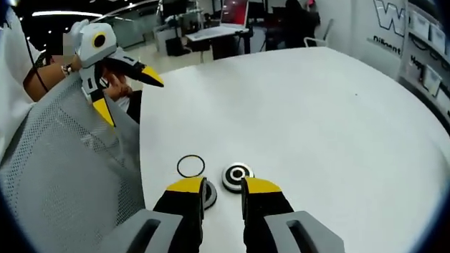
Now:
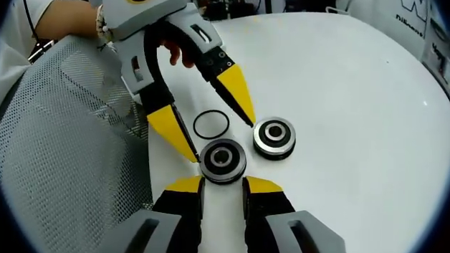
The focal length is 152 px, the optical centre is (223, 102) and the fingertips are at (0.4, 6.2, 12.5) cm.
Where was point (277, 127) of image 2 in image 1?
[239, 171]
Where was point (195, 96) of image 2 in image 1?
[178, 141]
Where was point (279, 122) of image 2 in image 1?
[241, 167]
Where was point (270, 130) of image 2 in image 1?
[234, 173]
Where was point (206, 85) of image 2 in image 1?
[187, 132]
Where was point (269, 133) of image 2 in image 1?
[232, 175]
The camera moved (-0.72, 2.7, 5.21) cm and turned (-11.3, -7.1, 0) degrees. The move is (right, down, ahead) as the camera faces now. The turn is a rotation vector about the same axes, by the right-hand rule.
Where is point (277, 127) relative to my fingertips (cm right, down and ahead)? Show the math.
Same point in image 1: (239, 171)
Lens distortion: too large to triangulate
Estimated depth ≈ 13.7 cm
Right of the camera ≈ 5.2 cm
Down from the camera ≈ 2.4 cm
Offset = (right, down, depth) − fingertips = (5.2, 2.4, 13.7) − (0.4, 6.2, 12.5) = (4.8, -3.8, 1.2) cm
If I closed now, would that point be between the fingertips? no
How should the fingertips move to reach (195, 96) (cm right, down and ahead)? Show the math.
Same point in image 1: (178, 141)
Lens distortion: too large to triangulate
Estimated depth ≈ 21.9 cm
Right of the camera = (x − centre x) × depth / focal length = (195 − 223) × 21.9 / 152 = -4.0 cm
Down from the camera = (y − centre y) × depth / focal length = (96 − 102) × 21.9 / 152 = -0.9 cm
Offset = (right, down, depth) − fingertips = (-4.0, -0.9, 21.9) − (0.4, 6.2, 12.5) = (-4.4, -7.1, 9.4) cm
If I closed now, would that point be between the fingertips? no
